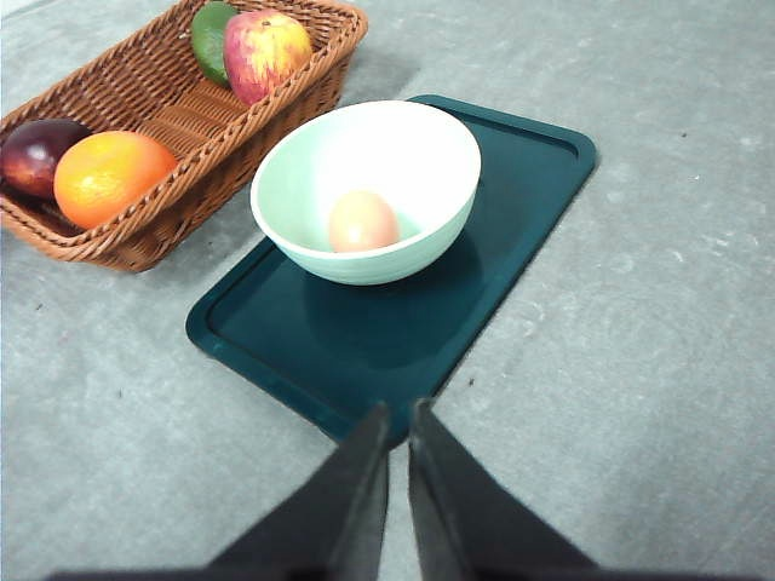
(1) Which way in the image should the dark plum-coloured fruit at (33, 148) be dragged so it ends up nearer the red apple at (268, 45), left or right?
Solution: right
(2) Were the wrist camera rolled upside down about its lens axis, would the egg at (361, 220) show up to the right or left of the dark plum-coloured fruit at (33, 148)?
Solution: left
(3) Would turning the camera left reduce the error in centring the red apple?
Solution: yes
